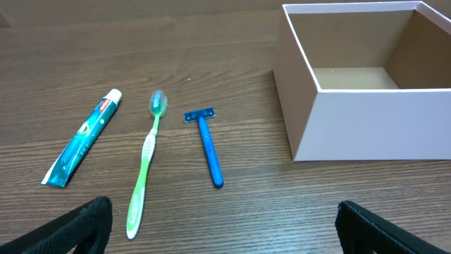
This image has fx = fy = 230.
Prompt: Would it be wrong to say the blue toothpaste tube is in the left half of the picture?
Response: no

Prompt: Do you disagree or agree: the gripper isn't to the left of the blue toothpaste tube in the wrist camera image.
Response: agree

